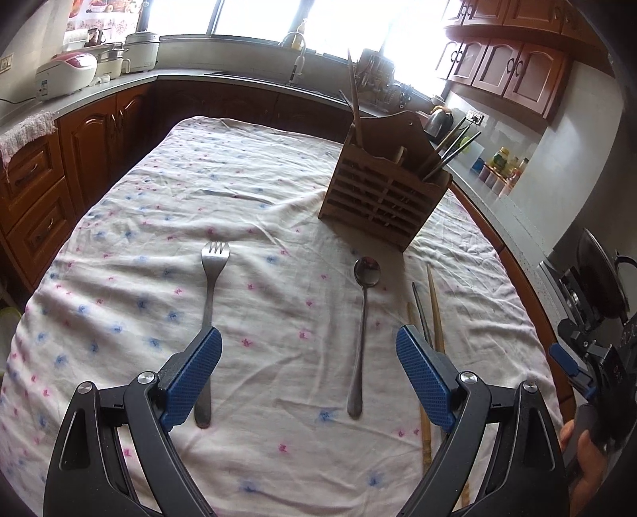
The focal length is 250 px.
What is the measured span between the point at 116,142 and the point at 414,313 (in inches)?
51.95

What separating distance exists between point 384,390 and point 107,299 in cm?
26.7

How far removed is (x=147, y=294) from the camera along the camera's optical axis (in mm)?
188

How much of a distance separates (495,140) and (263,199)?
1582mm

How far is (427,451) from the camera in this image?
0.154 metres

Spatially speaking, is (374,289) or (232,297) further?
(374,289)

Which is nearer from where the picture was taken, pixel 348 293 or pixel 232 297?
pixel 232 297

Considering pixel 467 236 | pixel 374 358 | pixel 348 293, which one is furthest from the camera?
pixel 467 236

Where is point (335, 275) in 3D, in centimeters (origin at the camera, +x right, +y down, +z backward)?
(3.2, 1.6, -27.7)

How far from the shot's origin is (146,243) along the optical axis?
0.226m

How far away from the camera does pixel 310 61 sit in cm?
128.3

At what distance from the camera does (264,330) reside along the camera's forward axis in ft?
0.674

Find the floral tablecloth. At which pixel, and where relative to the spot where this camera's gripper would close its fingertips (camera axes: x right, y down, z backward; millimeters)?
[259, 178], offset (-75, -169, -247)

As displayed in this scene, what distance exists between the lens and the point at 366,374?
0.665ft

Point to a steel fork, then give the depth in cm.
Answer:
(211,293), 21.2 cm

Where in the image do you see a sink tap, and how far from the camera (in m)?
(298, 61), 1.205 m

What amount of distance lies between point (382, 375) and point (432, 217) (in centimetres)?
40.2

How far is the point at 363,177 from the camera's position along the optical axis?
0.297m

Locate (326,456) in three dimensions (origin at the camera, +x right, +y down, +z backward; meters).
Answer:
(0.015, 0.148, -0.142)

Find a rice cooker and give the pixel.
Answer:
[66,74]

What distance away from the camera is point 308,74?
135.0 cm

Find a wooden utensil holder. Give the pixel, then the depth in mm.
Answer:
[383,199], 311 mm

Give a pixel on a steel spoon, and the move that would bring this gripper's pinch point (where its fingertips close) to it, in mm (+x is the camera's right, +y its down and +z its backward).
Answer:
[365, 317], offset (62, 25, -117)
